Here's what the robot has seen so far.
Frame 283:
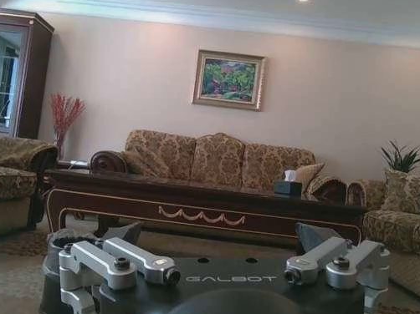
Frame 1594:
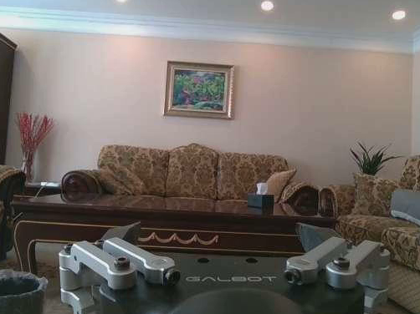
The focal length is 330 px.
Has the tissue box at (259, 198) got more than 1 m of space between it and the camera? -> yes
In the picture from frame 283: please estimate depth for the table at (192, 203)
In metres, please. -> roughly 1.64 m
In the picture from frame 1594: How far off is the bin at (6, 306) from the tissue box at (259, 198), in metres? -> roughly 1.35 m
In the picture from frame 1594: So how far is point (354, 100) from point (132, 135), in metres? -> roughly 2.56 m
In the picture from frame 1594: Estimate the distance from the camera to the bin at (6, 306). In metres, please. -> roughly 1.01 m
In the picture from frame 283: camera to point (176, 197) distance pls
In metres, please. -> roughly 1.64 m
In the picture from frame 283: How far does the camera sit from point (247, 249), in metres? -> roughly 2.54 m
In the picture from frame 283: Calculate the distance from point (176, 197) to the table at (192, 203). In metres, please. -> roughly 0.08 m
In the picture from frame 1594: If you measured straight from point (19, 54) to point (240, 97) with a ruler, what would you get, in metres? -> roughly 2.53 m
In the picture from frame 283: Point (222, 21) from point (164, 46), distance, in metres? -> roughly 0.72 m
